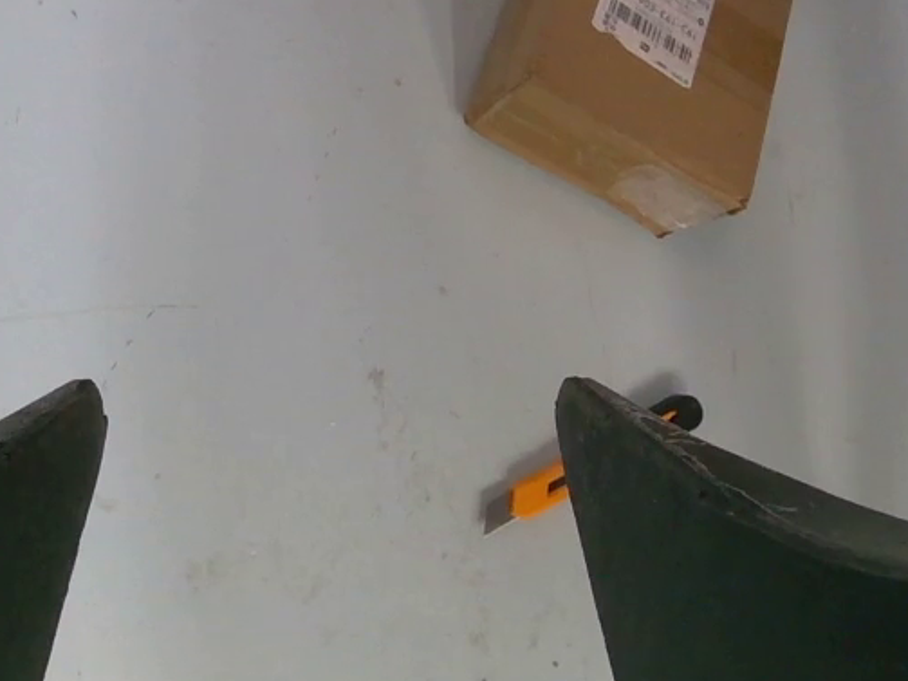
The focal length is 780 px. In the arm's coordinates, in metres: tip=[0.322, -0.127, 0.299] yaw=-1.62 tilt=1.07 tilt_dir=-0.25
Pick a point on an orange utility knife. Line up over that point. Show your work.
Orange utility knife: pixel (540, 490)
Spot straight below the gripper: (155, 413)
Gap right in the picture ≈ 0.236 m
Gap up in the picture ≈ -0.048 m
Picture right, in the arm's axes = (cos(yaw), sin(yaw)) = (cos(-1.62), sin(-1.62)) = (-0.049, -0.999)
Picture up, in the arm's axes = (-sin(yaw), cos(yaw)) = (0.999, -0.049)
Move = gap right × picture right + gap up × picture up = 0.236 × (-0.049, -0.999) + (-0.048) × (0.999, -0.049) = (-0.060, -0.233) m
Target = tip + move = (0.322, -0.127) + (-0.060, -0.233) = (0.262, -0.360) m
Distance to move = √((-0.060)² + (-0.233)²) = 0.241 m
Lined up to begin with (within 0.02 m)? 0.241 ≥ 0.02, so no
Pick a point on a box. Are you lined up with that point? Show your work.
Box: pixel (625, 83)
Spot straight below the gripper: (155, 413)
Gap right in the picture ≈ 0.253 m
Gap up in the picture ≈ 0.189 m
Picture right, in the arm's axes = (cos(yaw), sin(yaw)) = (cos(-1.62), sin(-1.62)) = (-0.049, -0.999)
Picture up, in the arm's axes = (-sin(yaw), cos(yaw)) = (0.999, -0.049)
Move = gap right × picture right + gap up × picture up = 0.253 × (-0.049, -0.999) + 0.189 × (0.999, -0.049) = (0.176, -0.262) m
Target = tip + move = (0.322, -0.127) + (0.176, -0.262) = (0.498, -0.389) m
Distance to move = √(0.176² + (-0.262)²) = 0.316 m
Lined up (within 0.02 m)? 0.316 ≥ 0.02, so no
